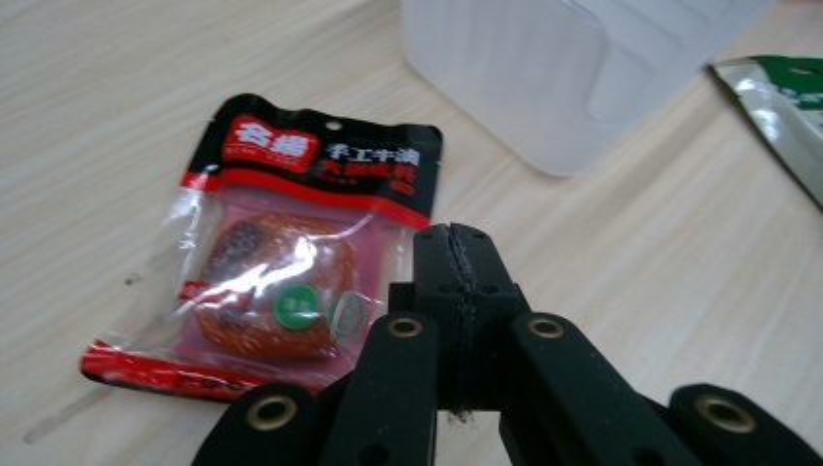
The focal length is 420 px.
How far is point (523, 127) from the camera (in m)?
0.203
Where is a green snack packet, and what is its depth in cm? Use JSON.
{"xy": [775, 82], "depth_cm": 26.0}
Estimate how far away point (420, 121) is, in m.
0.233
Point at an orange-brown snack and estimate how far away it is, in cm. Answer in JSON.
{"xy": [278, 274], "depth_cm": 16.5}
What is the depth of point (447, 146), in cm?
22.6
